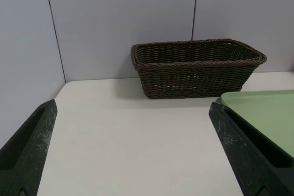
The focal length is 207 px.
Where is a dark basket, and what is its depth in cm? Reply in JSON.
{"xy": [195, 76], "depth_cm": 46.5}
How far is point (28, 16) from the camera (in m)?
0.457
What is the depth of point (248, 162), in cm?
8.6
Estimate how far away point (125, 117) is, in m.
0.459
